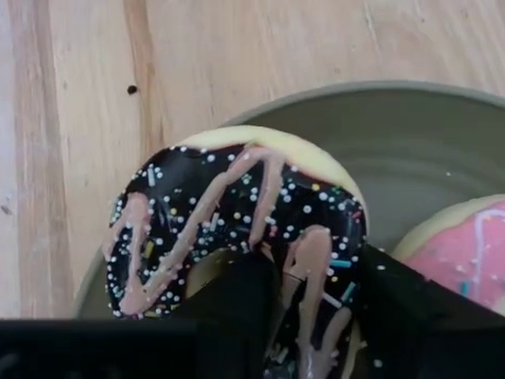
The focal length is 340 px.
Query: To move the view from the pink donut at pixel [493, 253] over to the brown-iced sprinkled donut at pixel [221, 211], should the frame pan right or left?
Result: left
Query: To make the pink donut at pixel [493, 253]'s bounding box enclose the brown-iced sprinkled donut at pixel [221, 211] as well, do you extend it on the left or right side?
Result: left
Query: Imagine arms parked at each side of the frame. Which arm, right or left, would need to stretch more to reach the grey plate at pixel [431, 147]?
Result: left
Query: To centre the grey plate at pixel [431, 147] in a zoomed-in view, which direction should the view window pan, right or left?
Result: right
